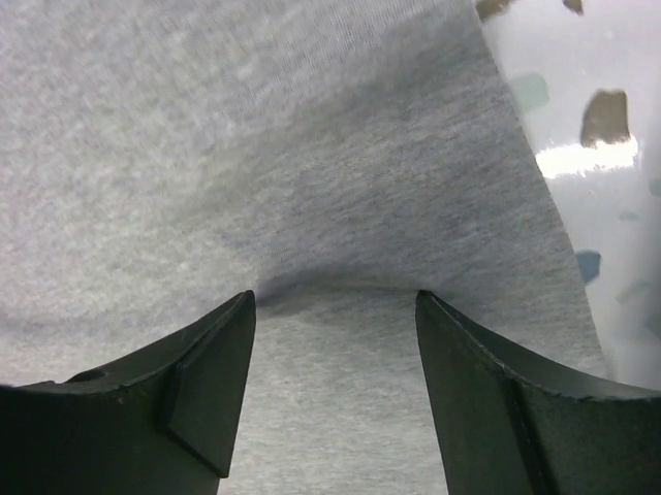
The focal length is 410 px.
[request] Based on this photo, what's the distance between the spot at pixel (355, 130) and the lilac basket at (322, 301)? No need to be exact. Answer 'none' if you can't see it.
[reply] none
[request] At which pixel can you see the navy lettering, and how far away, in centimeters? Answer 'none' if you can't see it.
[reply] none
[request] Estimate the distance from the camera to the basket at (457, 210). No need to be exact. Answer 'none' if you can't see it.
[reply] none
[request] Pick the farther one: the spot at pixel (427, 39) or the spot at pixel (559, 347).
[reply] The spot at pixel (559, 347).
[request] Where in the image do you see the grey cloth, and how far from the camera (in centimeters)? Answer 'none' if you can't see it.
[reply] (311, 155), 14 cm
